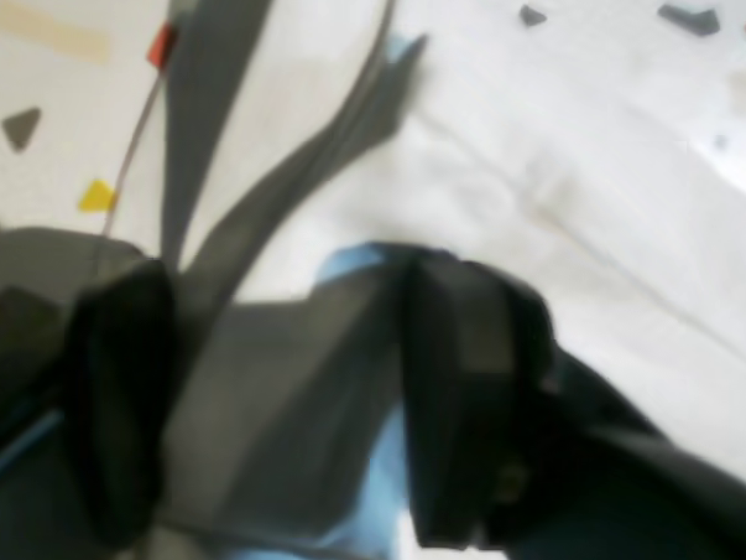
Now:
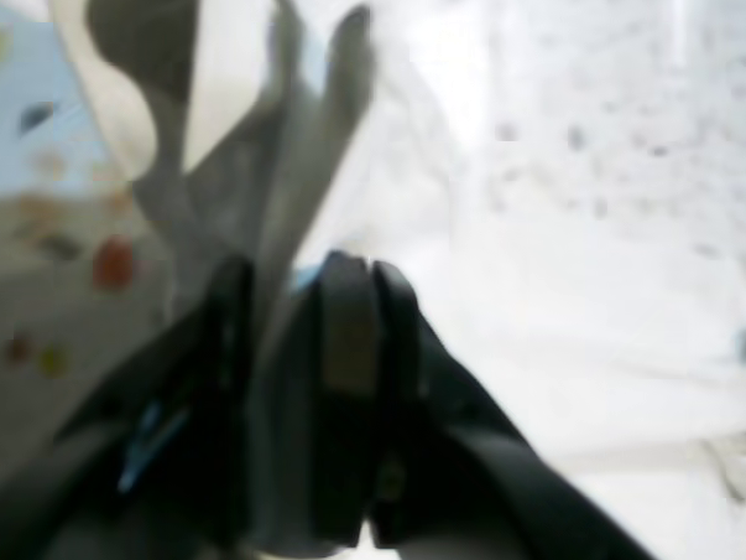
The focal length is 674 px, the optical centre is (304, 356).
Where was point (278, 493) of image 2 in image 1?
moved
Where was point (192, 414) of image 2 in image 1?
on the gripper
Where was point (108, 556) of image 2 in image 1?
on the gripper
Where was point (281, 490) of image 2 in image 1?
moved
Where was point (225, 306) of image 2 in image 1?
on the gripper
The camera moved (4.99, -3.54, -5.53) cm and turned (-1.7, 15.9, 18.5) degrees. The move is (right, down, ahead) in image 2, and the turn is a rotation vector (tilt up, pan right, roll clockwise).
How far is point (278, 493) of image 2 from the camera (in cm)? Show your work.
Match in image 1: it moved, so can't triangulate
Estimated depth ≈ 10.1 cm
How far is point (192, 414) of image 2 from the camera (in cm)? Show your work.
Match in image 1: it moves with the camera, so can't triangulate
Estimated depth ≈ 9.1 cm
